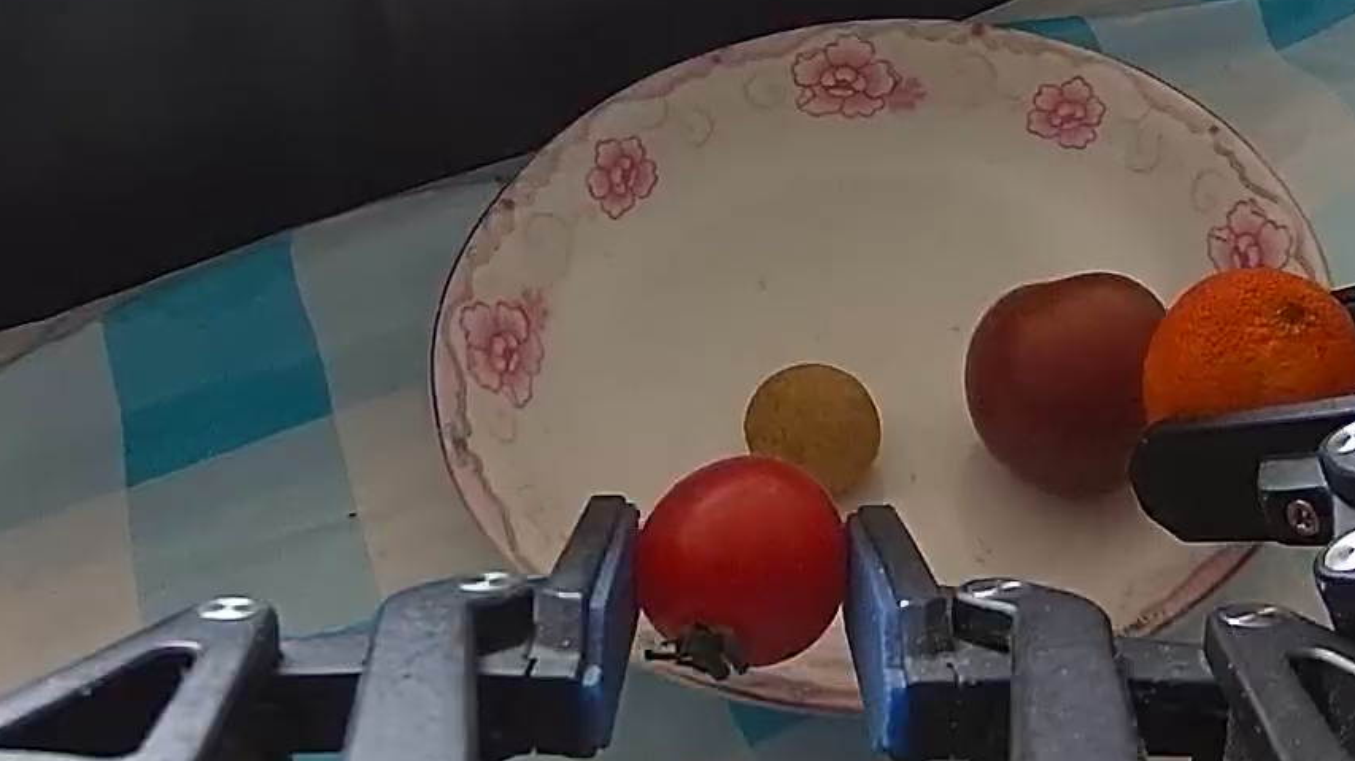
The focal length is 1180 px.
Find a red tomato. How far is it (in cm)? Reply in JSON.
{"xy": [744, 544], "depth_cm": 13.3}
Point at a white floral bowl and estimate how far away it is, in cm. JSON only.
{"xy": [841, 193], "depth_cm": 27.8}
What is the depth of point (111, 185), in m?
0.27
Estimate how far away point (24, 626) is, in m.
0.22
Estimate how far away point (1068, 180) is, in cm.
26.7
